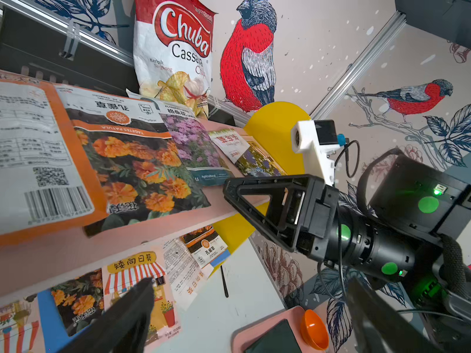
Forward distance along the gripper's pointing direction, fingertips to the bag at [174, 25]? 31.7cm
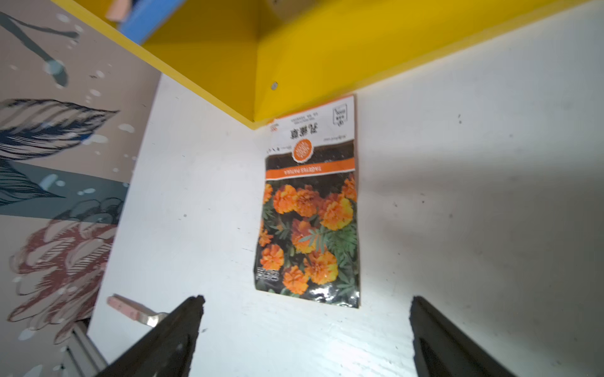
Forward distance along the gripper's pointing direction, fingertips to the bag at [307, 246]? 8.7cm
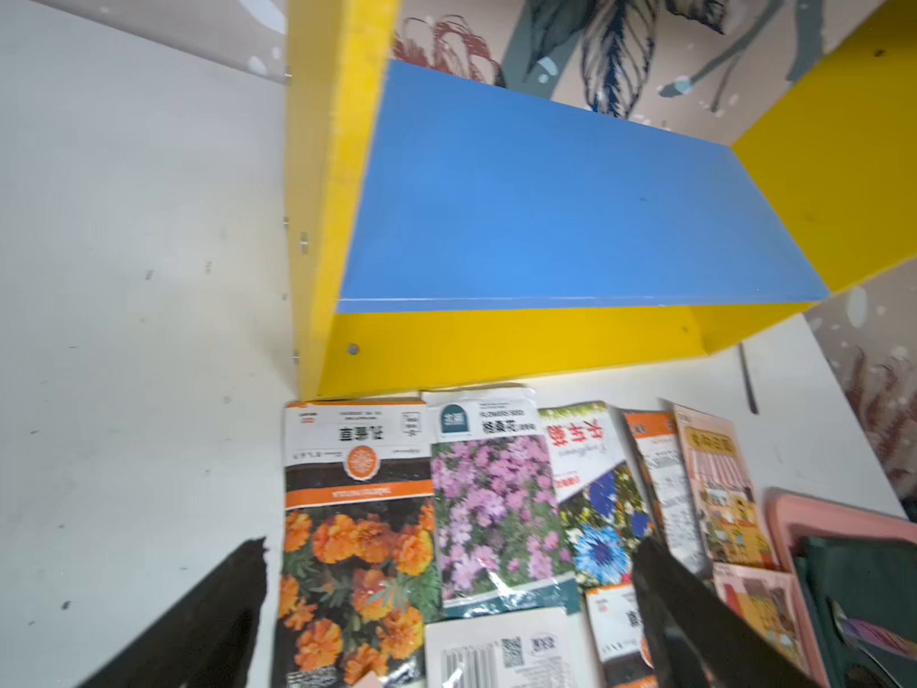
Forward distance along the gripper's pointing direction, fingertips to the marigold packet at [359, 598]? 9.2cm
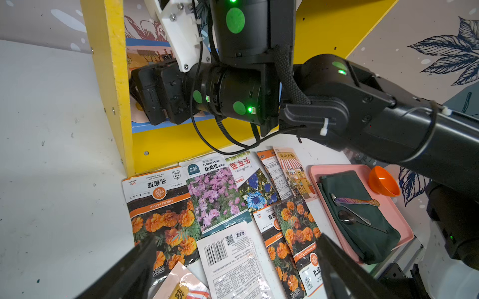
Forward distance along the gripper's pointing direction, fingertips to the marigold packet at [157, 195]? 18.6cm
